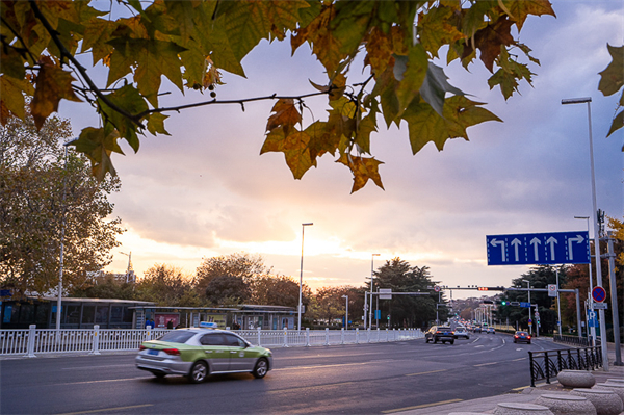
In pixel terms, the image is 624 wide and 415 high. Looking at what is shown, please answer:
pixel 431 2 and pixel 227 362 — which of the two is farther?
pixel 227 362

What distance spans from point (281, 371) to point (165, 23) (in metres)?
16.0

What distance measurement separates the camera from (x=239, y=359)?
14.5 meters

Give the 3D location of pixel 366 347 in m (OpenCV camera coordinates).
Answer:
(3.90, 10.03, 33.28)

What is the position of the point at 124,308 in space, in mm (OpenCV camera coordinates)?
(-14089, 7572, 34969)

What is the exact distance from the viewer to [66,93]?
170 cm

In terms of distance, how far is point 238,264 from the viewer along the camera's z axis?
2790 inches

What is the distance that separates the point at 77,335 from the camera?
2183cm

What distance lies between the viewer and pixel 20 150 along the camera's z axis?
21.8 m

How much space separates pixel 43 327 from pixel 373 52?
119ft

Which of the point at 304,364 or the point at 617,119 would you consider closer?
the point at 617,119

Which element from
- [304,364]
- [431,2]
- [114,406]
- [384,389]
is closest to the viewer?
[431,2]

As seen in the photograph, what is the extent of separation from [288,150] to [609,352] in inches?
1712

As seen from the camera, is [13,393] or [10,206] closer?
[13,393]

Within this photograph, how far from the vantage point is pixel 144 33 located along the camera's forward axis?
197 centimetres

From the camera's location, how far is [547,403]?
761cm

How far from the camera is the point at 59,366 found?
15562mm

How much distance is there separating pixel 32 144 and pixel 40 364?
438 inches

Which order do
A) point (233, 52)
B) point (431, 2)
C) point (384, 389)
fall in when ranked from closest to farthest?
point (233, 52) → point (431, 2) → point (384, 389)

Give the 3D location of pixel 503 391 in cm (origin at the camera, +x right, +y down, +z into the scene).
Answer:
(559, 536, 1358)

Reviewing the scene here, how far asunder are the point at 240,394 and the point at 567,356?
40.4 ft

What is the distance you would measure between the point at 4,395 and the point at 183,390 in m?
3.81

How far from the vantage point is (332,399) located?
37.0 feet
